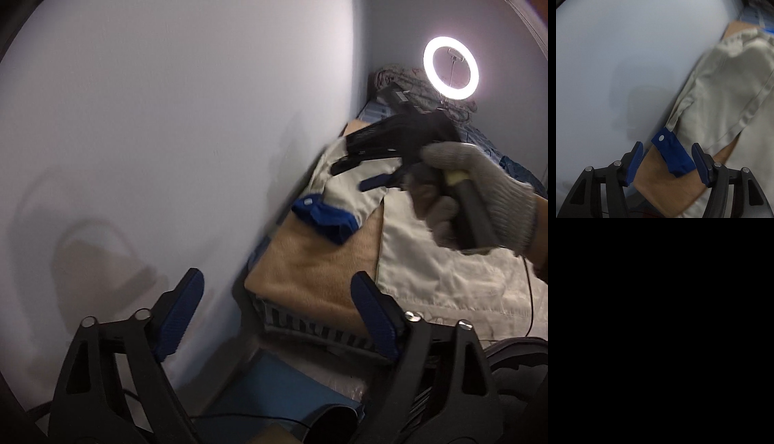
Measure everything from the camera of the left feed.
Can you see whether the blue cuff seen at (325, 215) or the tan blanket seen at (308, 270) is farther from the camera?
the blue cuff
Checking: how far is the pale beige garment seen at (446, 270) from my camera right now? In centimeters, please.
around 24.6 cm
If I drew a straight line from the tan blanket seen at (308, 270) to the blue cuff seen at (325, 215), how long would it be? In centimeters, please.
around 9.9 cm
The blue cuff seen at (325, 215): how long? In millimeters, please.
around 110 mm
